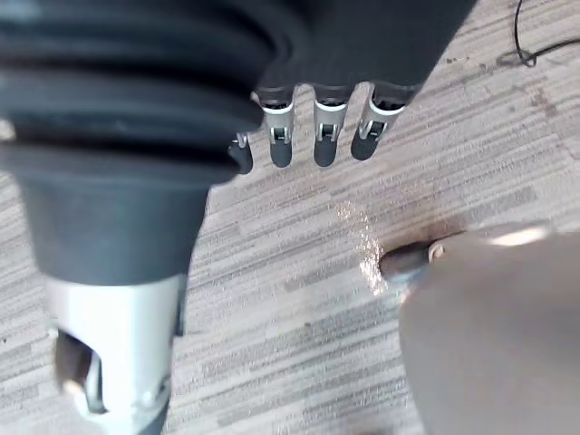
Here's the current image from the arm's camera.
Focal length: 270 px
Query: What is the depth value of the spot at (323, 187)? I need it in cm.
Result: Approximately 59.4 centimeters.
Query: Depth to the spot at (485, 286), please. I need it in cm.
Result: Approximately 13.7 centimeters.
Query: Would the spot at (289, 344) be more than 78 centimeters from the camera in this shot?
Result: No.
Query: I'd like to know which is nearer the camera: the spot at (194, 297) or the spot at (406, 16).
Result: The spot at (406, 16).
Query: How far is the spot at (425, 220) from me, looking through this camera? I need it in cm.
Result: Approximately 55.0 centimeters.
